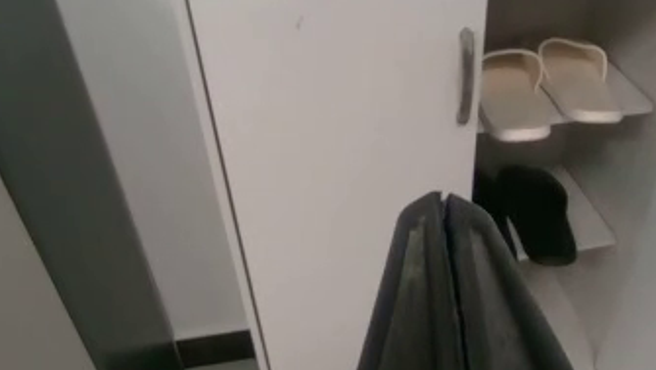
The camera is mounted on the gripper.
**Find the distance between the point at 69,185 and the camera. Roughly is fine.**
76 cm

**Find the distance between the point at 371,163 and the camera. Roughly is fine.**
65 cm

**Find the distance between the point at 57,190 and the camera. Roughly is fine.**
72 cm

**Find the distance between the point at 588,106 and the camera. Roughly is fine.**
71 cm

